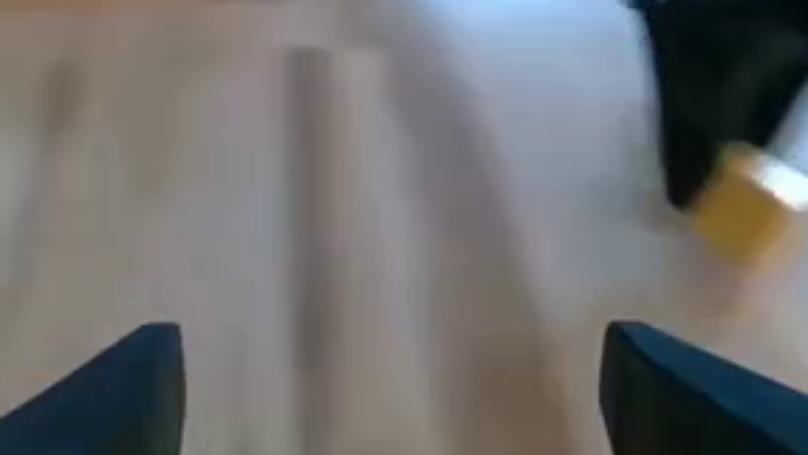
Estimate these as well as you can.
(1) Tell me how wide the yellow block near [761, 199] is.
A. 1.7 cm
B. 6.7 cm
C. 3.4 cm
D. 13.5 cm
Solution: C
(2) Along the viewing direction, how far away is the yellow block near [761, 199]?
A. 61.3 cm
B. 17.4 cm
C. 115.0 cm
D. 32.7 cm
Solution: D
